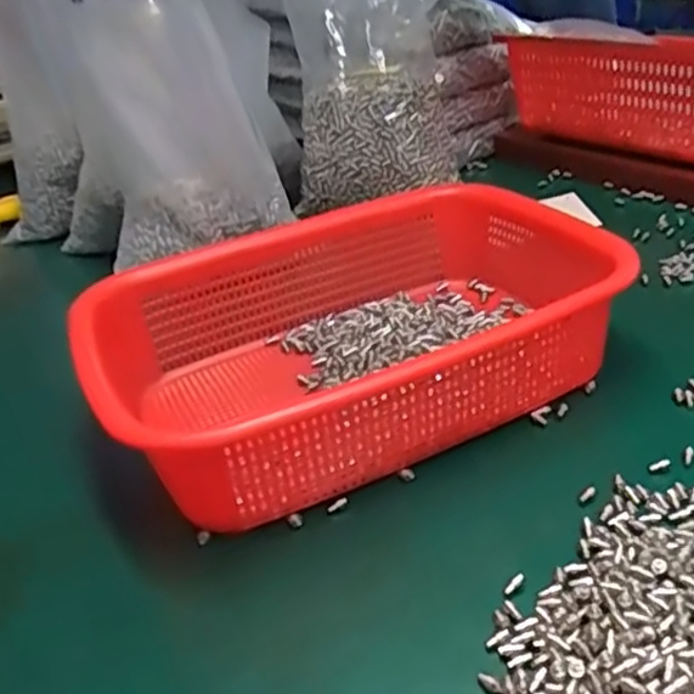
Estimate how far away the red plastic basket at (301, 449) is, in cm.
44.5
